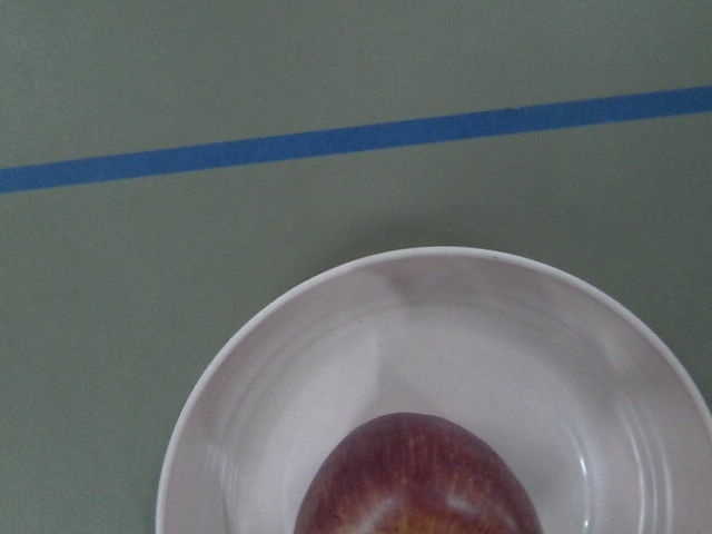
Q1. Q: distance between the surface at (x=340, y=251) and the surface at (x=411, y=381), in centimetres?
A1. 5.6cm

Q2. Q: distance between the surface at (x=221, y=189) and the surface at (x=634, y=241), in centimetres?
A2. 16.1cm

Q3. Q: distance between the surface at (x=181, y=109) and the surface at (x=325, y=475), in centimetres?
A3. 14.8cm

